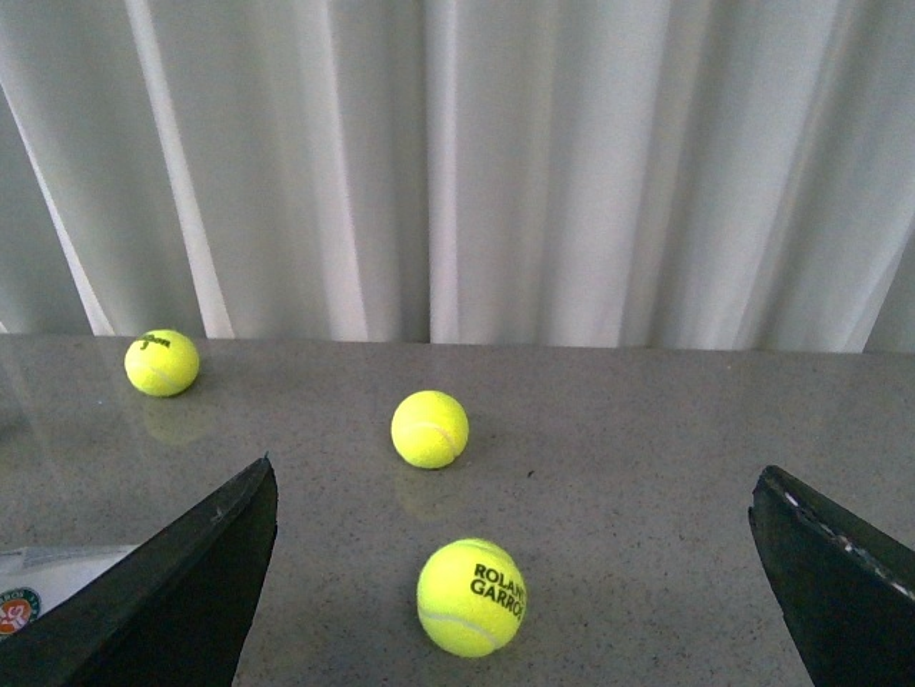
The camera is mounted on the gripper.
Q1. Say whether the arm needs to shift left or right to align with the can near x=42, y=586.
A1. left

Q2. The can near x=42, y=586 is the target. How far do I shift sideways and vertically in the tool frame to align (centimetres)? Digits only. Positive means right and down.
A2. (-29.9, 27.0)

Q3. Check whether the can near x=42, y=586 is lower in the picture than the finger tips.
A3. yes

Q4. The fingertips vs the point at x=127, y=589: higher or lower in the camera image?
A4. higher

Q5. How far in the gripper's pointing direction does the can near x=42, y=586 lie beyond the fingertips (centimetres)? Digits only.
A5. 18.2

